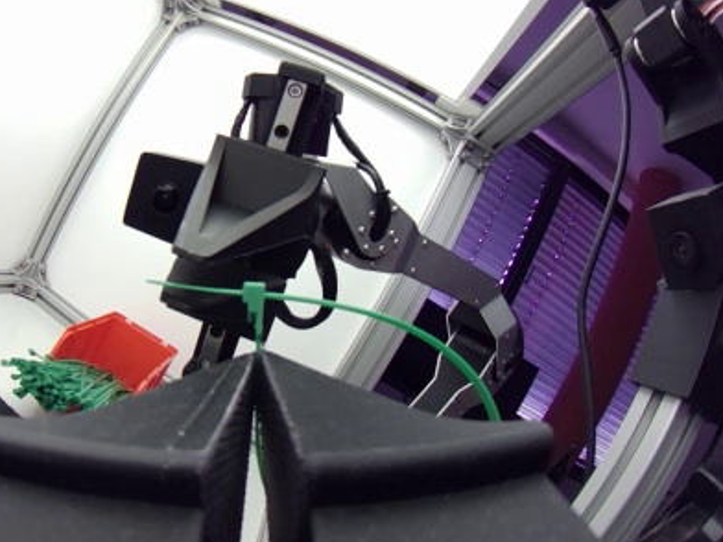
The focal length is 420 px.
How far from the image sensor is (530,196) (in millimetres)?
2688

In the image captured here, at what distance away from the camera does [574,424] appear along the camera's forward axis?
245.3 cm

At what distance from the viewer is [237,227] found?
5.49 inches

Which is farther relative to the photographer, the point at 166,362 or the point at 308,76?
the point at 166,362

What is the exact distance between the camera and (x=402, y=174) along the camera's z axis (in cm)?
84.1

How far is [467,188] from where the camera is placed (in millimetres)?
819

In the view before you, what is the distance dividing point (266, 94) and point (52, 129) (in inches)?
26.17

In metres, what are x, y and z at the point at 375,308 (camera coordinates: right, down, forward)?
(0.028, 0.072, 0.808)

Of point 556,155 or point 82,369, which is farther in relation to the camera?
point 556,155

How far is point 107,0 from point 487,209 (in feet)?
8.059

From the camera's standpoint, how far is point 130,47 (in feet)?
2.334

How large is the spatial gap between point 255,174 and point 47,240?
85.2 centimetres

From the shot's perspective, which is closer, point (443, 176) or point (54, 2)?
point (54, 2)

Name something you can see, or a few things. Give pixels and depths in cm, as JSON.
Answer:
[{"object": "red box", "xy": [111, 347], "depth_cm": 62.6}]

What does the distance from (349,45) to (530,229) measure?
221.6cm

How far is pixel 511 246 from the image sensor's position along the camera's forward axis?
2.668m

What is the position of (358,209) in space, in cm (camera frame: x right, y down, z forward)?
(-0.1, -4.1, 27.7)

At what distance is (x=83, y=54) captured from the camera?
589 millimetres
